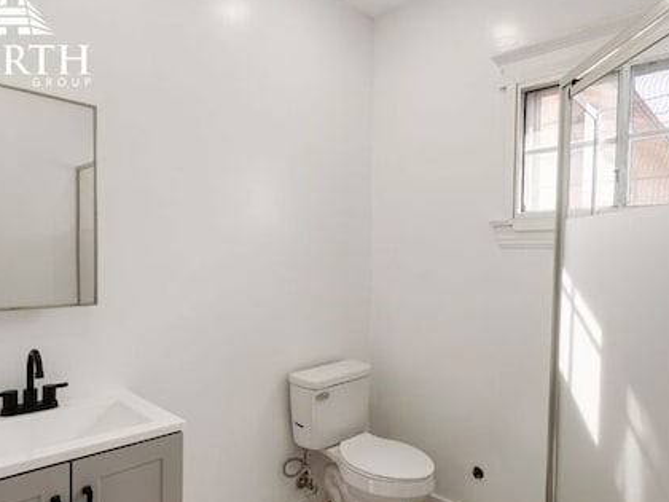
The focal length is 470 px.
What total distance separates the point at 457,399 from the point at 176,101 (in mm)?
1928

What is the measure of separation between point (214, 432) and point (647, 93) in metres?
2.05

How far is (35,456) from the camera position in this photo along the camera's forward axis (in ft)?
4.11

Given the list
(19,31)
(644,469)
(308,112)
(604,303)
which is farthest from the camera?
(308,112)

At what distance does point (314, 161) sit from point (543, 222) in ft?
3.92

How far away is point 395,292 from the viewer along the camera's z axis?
2693mm

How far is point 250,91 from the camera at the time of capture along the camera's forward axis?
226cm

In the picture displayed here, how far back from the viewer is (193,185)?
2.06 m

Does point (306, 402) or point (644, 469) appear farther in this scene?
point (306, 402)

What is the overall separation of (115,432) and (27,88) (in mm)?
1151

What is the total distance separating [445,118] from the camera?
2.47 meters

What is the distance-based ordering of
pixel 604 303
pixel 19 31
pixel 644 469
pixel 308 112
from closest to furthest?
pixel 644 469
pixel 604 303
pixel 19 31
pixel 308 112

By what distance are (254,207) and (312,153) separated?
478mm

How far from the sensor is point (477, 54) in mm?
2344

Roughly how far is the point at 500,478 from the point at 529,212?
1299mm

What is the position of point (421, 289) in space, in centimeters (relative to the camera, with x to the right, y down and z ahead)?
(49, 22, 256)

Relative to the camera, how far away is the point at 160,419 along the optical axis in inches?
59.7

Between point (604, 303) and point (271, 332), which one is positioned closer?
point (604, 303)

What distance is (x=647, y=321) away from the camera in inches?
44.2

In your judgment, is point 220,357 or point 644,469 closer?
point 644,469

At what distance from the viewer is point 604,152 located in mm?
1407

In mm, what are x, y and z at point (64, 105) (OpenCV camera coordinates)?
(-909, -487, 1713)

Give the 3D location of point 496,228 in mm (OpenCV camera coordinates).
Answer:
(791, -106, 2228)
